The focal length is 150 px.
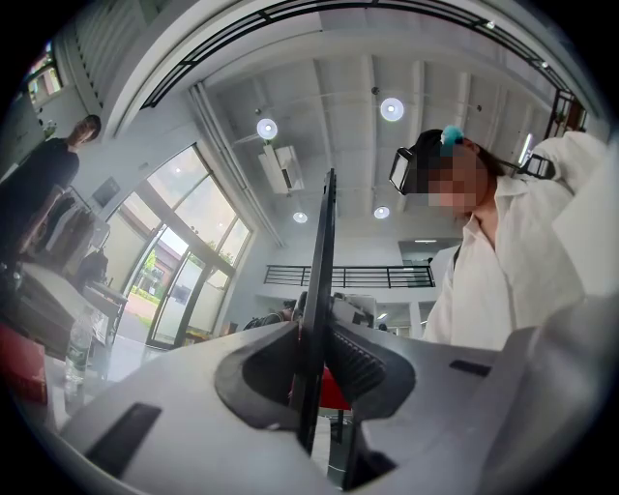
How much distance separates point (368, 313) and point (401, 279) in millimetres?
5282

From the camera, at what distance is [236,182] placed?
4.11m

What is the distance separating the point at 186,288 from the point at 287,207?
4.42 m

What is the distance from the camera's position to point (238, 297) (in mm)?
4153

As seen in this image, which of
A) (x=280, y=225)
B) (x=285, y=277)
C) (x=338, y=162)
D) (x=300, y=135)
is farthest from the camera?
(x=280, y=225)

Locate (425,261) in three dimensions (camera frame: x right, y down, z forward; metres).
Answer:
(4.605, 0.530, 5.049)

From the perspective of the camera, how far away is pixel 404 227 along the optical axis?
565.3 centimetres

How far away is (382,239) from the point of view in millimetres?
5552

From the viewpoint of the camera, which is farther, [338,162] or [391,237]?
[391,237]

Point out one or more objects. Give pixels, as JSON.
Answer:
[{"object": "keyboard", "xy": [319, 290]}, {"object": "bystander", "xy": [43, 185]}]

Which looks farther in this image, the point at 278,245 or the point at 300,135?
the point at 278,245

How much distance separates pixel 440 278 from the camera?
3.97 metres

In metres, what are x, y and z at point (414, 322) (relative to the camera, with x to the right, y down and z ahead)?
(3.077, 2.217, 3.564)

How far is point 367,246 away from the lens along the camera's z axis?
18.153 ft

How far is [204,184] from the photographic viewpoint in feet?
11.13

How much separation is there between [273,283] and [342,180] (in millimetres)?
4631

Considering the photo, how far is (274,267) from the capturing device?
576.4 cm

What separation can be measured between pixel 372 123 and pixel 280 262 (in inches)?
229.67
